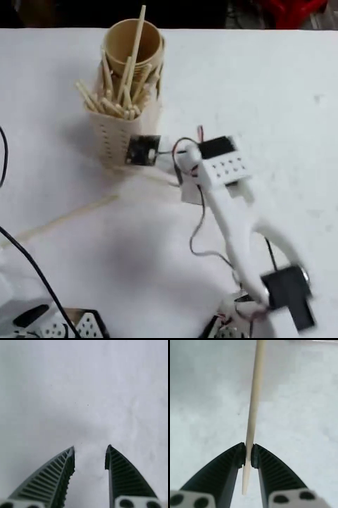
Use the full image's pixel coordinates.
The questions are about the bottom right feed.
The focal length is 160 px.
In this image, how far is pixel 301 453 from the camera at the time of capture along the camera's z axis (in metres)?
0.195

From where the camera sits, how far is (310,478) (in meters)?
0.211

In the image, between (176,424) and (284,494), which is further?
(176,424)

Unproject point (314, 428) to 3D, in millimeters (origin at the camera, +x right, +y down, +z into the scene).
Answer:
(70, 6, 184)

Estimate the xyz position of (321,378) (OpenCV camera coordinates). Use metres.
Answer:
(0.069, -0.047, 0.162)

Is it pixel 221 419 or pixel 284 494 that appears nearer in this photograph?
pixel 284 494

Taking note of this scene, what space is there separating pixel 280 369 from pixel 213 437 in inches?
3.95

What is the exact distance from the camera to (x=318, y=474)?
210mm

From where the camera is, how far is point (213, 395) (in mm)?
158

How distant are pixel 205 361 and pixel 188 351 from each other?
1.6 centimetres

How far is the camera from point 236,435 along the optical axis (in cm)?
17.7

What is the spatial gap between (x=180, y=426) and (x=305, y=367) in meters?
0.142

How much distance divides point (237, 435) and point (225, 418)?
0.024 meters

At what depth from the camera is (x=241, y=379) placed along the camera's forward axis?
0.155 metres

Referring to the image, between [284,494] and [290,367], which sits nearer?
[284,494]

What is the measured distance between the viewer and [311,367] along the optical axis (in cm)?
15.7

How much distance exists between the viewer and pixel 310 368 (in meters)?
0.157

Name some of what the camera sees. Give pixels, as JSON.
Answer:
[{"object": "wooden chopstick", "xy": [255, 392]}]
